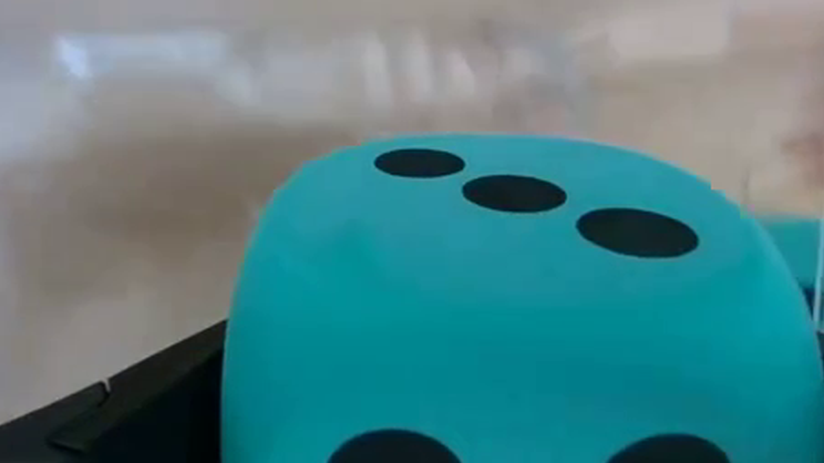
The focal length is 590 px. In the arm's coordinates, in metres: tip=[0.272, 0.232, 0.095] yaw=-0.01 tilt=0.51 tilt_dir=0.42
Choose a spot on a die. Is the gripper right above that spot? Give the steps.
Die: pixel (524, 380)
Going straight down, the gripper lands at: (506, 334)
Offset right in the image: about -0.022 m (as if seen from straight overhead; perspective puts the point's pixel right of the landing spot)
Offset up in the image: about 0.010 m (as if seen from straight overhead; perspective puts the point's pixel below the landing spot)
Image right, in the arm's axes = (cos(yaw), sin(yaw)) = (cos(-0.01), sin(-0.01)) = (1.000, -0.010)
Image up, in the arm's axes = (-sin(yaw), cos(yaw)) = (0.010, 1.000)
Move = offset right * image right + offset up * image up = -0.022 * (1.000, -0.010) + 0.010 * (0.010, 1.000) = (-0.022, 0.010) m
New position = tip + move = (0.272, 0.232) + (-0.022, 0.010) = (0.250, 0.242) m
Length of the move = sqrt((-0.022)^2 + 0.010^2) = 0.024 m
Lined up (within 0.02 m)? 0.024 >= 0.02, so no
